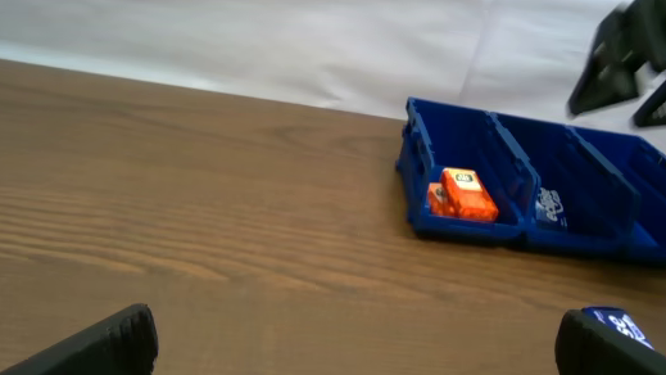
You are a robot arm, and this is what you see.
Question: How far off is pixel <307, 215> from pixel <660, 109>? Measure in cm. Answer in JSON.
Answer: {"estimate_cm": 31.2}

Question: How much deeper does pixel <308, 17> sit in the image than pixel <27, 281>? Measure in cm. Answer in JSON.
Answer: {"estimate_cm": 24.3}

Question: Tell me the distance from the camera to pixel <660, 109>. Measure in cm. Answer in JSON.
Answer: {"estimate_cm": 32.4}

Question: Which one's further back, pixel <320, 23> or pixel <307, 215>? Answer in JSON.
Answer: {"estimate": "pixel <320, 23>"}

Question: Find the distance between pixel <285, 204> and pixel <308, 17>. Measure in cm. Answer in JSON.
Answer: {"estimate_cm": 26.9}

